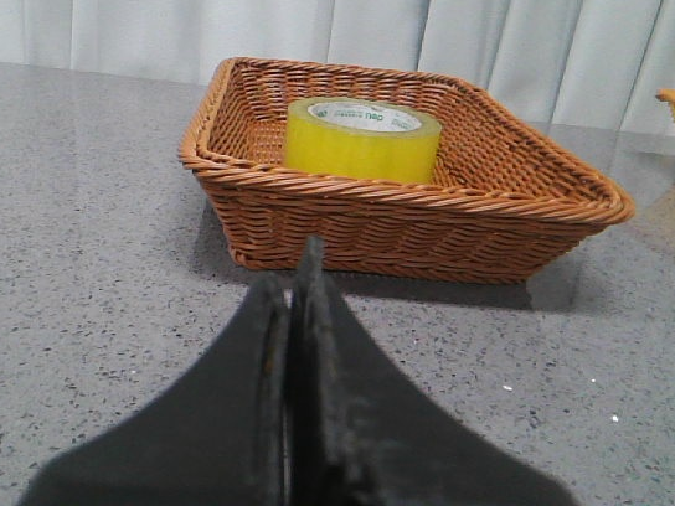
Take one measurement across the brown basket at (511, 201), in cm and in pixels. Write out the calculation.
True size ~ 23.9 cm
Edges: (179, 159), (617, 185)
Apparent size = sqrt((617 - 179)**2 + (185 - 159)**2) = 439 px
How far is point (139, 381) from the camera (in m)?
0.245
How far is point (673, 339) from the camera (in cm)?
32.3
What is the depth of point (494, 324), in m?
0.316
